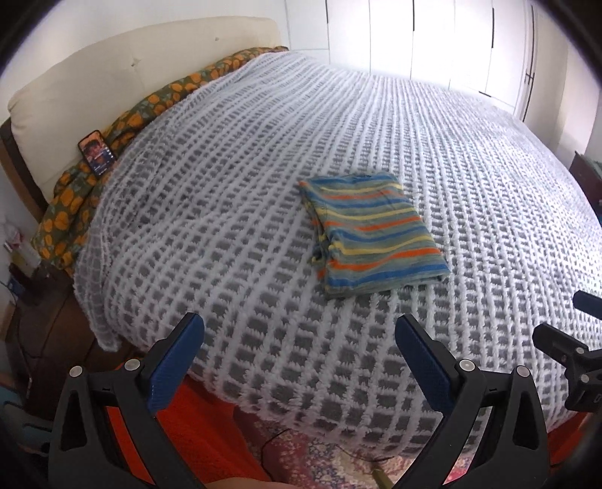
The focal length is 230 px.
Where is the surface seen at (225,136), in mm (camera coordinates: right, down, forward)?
(-183, -280, 519)

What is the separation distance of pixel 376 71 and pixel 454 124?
1449 millimetres

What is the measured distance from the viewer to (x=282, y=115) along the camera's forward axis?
632 millimetres

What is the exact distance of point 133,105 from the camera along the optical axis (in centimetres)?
47.1

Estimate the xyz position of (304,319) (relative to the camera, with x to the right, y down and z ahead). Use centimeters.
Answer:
(0.7, 8.6, 26.9)

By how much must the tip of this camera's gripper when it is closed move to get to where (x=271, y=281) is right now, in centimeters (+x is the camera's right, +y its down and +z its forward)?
(-3.6, 1.1, 17.7)

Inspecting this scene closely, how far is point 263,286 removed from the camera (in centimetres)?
30.2

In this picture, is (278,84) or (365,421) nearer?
(365,421)

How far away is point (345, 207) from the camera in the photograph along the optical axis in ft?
1.308

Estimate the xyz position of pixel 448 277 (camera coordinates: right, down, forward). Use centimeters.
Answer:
(22.2, 4.4, 28.9)

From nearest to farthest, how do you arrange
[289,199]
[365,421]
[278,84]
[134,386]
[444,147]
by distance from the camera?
[134,386]
[365,421]
[289,199]
[444,147]
[278,84]

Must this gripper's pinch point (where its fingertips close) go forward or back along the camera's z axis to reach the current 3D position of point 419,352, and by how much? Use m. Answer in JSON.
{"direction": "back", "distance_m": 0.050}

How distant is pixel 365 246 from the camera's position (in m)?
0.335

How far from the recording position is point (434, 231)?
13.84 inches

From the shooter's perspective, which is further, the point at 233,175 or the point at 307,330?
the point at 233,175

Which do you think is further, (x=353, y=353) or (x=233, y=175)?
(x=233, y=175)

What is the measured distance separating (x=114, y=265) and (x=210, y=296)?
222 mm

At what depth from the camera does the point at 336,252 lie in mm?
321

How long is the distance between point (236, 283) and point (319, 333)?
129mm

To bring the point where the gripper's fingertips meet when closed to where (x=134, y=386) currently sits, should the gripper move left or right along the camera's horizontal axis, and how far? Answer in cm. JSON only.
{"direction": "left", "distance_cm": 5.3}

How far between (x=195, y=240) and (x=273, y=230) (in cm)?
13.5

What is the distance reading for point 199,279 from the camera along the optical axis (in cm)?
31.2

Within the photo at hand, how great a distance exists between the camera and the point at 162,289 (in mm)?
302

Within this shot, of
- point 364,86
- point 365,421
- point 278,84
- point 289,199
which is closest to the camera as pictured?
point 365,421

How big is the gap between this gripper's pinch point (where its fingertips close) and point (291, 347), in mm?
141

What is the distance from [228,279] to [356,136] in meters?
0.505

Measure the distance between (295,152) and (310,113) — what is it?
0.272m
